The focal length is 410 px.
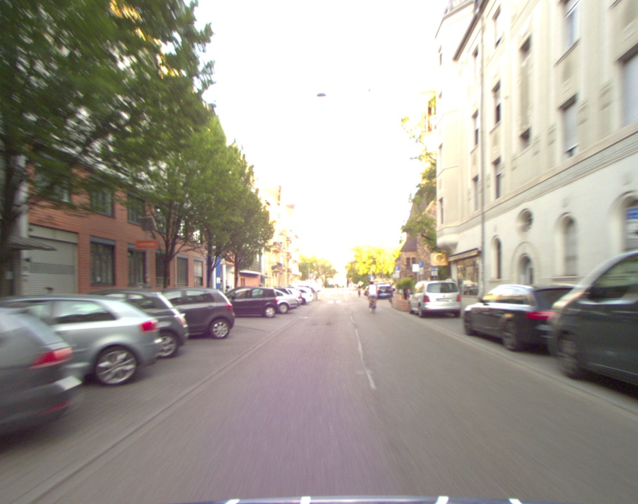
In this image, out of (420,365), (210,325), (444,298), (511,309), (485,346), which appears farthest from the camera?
(444,298)

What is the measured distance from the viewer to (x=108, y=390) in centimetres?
588

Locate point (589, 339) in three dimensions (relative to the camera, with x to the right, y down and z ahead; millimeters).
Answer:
(3733, 1231, 5628)

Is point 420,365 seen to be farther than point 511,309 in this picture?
No

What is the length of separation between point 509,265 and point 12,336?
18658mm

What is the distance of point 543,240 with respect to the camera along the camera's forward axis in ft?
50.5

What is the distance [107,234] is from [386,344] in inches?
686

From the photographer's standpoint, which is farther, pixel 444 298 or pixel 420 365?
pixel 444 298

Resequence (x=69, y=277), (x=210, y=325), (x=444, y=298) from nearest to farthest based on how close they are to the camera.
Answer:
(x=210, y=325)
(x=444, y=298)
(x=69, y=277)

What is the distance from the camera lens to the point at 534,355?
28.3 ft

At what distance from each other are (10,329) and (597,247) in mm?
13924

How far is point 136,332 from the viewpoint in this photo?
628 cm

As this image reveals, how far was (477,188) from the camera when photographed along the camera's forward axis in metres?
23.9

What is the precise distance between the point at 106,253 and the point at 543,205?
2089 centimetres

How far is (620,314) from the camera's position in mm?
5027

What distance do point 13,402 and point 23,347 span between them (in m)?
0.49

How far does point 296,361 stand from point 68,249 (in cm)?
1520

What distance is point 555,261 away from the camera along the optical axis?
14.5m

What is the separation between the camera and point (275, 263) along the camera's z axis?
73.4 m

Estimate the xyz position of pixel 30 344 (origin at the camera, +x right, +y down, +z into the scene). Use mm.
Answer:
(-2753, 891, 3718)

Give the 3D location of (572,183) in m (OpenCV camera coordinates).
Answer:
(8.14, -2.10, 13.62)

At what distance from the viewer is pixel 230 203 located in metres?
21.5

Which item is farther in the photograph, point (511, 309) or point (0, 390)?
point (511, 309)
